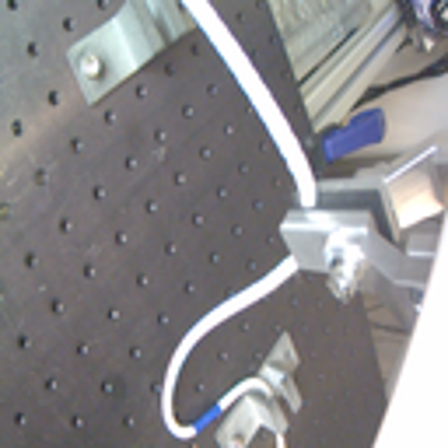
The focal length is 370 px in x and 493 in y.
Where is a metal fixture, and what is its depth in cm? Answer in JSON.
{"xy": [141, 29], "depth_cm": 19.4}
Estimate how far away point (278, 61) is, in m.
0.294
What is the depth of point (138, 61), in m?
0.213
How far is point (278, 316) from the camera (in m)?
0.299
